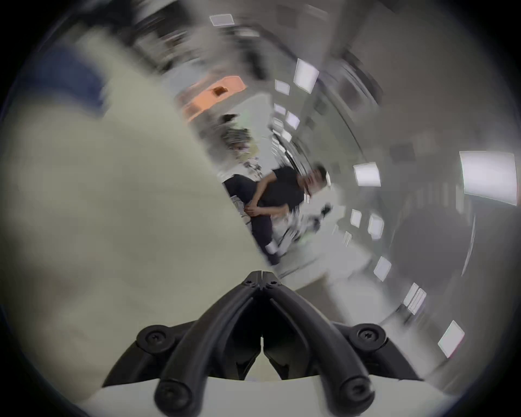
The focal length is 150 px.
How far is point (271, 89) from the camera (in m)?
5.846
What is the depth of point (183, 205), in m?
0.440
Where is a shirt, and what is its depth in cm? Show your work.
Pixel: (283, 191)
Edges: (278, 206), (295, 170)
Size in pixels = sqrt((295 - 278)^2 + (206 - 170)^2) = 40 px
Real size: about 40.6 cm
Distance from the camera = focal length * real size / size in pixels = 150 * 40.6 / 40 = 152.2 cm
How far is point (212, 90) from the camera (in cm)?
575.7
